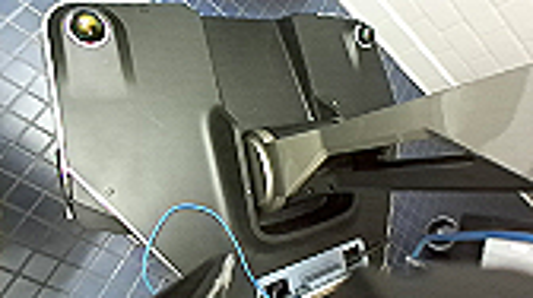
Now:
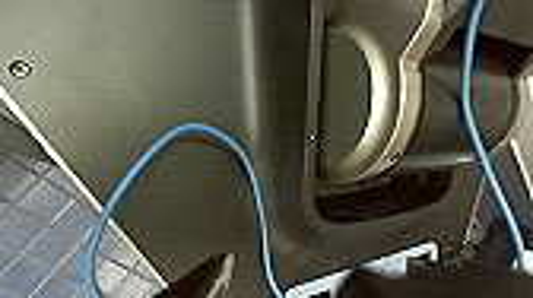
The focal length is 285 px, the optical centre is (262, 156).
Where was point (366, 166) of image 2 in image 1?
[271, 204]
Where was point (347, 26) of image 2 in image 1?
[251, 138]
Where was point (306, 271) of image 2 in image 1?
[267, 267]
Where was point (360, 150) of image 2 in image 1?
[267, 195]
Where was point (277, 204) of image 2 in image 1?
[240, 230]
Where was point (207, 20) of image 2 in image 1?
[187, 146]
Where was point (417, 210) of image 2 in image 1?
[330, 219]
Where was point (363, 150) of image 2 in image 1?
[269, 195]
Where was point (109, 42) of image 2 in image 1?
[144, 170]
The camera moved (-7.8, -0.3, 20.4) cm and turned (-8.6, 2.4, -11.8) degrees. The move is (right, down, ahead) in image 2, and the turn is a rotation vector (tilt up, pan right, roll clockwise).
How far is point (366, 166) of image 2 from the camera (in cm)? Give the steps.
Match in image 1: (271, 204)
Lens distortion: small
Without the rotation = (271, 204) rotated by (8.6, -2.4, 11.8) degrees = (254, 161)
Disparity in x = 254 − 366 = -112 px
Pixels from centre = 254 − 262 = -8 px
Depth = (focal length × move right − pixels from centre × move ahead) ÷ disparity = (285 × (-7.8) − (-8) × 20.4) ÷ (-112) = (-2223 − (-163.2)) ÷ (-112) = -2059.8 ÷ (-112) = 18.4 cm
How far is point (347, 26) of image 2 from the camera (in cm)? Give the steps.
Match in image 1: (251, 138)
Lens distortion: small
Without the rotation = (251, 138) rotated by (8.6, -2.4, 11.8) degrees = (247, 91)
Disparity in x = 247 − 347 = -100 px
Pixels from centre = 247 − 262 = -15 px
Depth = (focal length × move right − pixels from centre × move ahead) ÷ disparity = (285 × (-7.8) − (-15) × 20.4) ÷ (-100) = (-2223 − (-306)) ÷ (-100) = -1917 ÷ (-100) = 19.2 cm
